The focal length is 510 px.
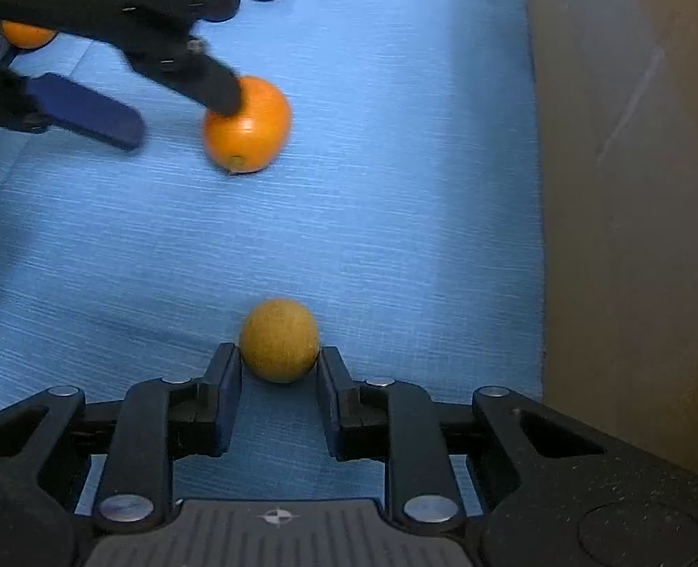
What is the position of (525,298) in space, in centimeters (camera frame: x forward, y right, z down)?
(18.8, 6.7, 0.7)

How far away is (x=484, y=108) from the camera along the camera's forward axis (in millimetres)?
228

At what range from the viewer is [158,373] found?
0.173m

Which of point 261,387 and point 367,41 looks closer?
point 261,387

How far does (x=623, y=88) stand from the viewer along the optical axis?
0.129 metres

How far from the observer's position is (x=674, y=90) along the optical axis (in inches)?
3.88

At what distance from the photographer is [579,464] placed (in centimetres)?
6.8

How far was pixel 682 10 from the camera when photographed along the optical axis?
3.59 inches

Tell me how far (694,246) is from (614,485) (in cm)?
5.5

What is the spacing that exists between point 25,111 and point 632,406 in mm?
206

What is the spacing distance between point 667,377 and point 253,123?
16.2 cm

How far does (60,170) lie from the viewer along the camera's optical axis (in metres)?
0.213

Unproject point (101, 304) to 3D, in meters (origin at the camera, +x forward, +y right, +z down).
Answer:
(0.184, -0.095, 0.010)

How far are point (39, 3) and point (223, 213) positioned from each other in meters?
0.118

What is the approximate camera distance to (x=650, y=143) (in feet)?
0.366

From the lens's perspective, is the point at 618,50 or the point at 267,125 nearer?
the point at 618,50

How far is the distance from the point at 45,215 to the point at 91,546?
19.4 cm

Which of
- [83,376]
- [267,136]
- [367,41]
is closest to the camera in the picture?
[83,376]

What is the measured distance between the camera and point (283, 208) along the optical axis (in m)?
0.203

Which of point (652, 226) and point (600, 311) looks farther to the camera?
point (600, 311)

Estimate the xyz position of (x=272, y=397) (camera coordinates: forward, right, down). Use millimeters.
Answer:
(169, -25, 39)

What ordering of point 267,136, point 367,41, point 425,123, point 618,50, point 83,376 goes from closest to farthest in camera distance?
1. point 618,50
2. point 83,376
3. point 267,136
4. point 425,123
5. point 367,41

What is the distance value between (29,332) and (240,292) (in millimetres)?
89
